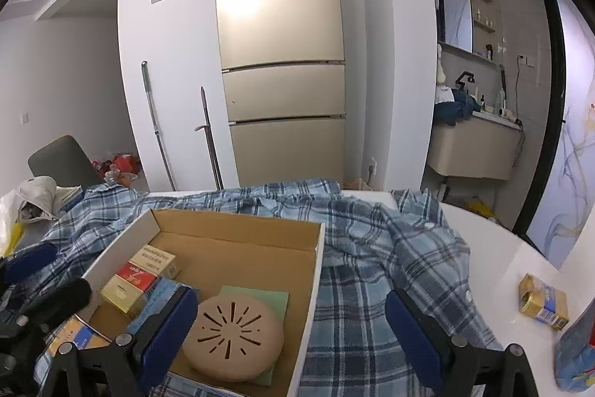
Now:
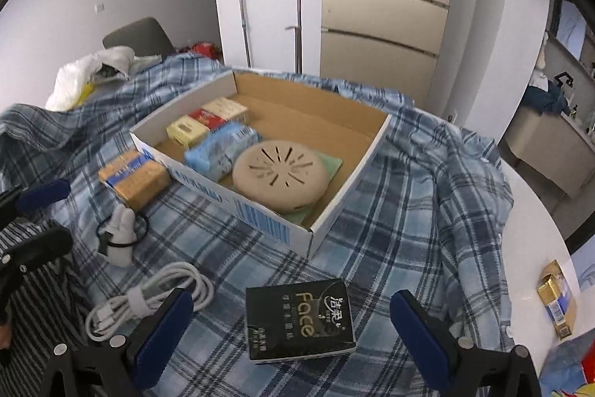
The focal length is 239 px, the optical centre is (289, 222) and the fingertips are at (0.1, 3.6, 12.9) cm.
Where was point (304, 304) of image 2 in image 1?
out of view
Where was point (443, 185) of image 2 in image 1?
[399, 278]
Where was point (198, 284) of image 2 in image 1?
out of view
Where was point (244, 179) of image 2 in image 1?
[197, 355]
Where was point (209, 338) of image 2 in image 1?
out of view
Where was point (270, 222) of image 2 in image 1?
out of view
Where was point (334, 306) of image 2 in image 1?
out of view
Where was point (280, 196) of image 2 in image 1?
[240, 368]
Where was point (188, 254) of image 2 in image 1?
out of view
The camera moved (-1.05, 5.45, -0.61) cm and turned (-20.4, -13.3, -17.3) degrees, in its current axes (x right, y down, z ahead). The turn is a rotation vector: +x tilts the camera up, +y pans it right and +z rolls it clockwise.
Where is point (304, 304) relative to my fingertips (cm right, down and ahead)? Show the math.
Same point in image 1: out of view, so can't triangulate
Estimated depth ≈ 13.7 cm
Right of the camera ≈ 0.9 cm
Down from the camera ≈ 4.9 cm
Offset = (right, down, depth) - fingertips = (0.9, 4.9, 13.7) - (0.1, 3.6, 12.9) = (0.8, 1.3, 0.8) cm
Between the fingers? maybe
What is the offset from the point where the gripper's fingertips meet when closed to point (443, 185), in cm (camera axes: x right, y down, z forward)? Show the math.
Same point in image 1: (399, 278)
Lens distortion: too large to triangulate
Estimated depth ≈ 19.6 cm
Right of the camera ≈ 15.1 cm
Down from the camera ≈ -3.6 cm
Offset = (right, down, depth) - fingertips = (15.1, -3.6, 19.6) - (0.1, 3.6, 12.9) = (15.0, -7.2, 6.7) cm
Between the fingers? no
